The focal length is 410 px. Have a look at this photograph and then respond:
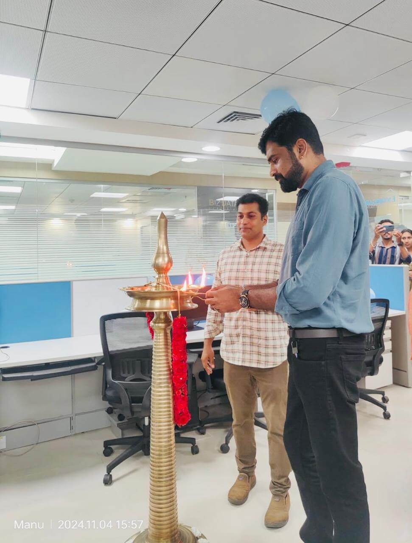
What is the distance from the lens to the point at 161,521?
1.38 m

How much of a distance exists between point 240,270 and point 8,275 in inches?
84.6

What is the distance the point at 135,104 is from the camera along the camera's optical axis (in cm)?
299

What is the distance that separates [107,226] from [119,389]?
5.95 ft

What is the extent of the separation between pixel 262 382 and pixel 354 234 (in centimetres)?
99

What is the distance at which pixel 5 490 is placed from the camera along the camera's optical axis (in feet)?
7.30

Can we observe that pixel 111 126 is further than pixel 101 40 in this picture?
Yes

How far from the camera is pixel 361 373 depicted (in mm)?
1262

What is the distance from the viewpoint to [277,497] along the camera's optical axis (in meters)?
1.90

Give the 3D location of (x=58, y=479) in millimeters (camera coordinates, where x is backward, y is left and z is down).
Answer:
(-2328, 842, 1187)

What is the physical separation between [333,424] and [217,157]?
134 inches

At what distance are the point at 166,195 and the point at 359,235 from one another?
314 centimetres

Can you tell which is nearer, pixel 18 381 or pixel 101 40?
pixel 101 40

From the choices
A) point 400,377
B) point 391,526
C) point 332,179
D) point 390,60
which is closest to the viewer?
point 332,179

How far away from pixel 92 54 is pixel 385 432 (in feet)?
10.0

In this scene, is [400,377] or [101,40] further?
[400,377]

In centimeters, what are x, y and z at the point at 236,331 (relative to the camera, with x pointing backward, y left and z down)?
(-203, -15, 30)

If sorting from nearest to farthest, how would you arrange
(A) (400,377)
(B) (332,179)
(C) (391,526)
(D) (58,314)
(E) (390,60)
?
(B) (332,179) < (C) (391,526) < (E) (390,60) < (D) (58,314) < (A) (400,377)

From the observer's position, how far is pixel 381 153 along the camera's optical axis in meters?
4.63

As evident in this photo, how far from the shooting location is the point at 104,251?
3744 mm

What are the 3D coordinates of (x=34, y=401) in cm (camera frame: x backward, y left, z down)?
(-280, 118, 89)

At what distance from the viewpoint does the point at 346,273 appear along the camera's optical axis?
4.03 ft

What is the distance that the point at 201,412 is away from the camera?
334 centimetres
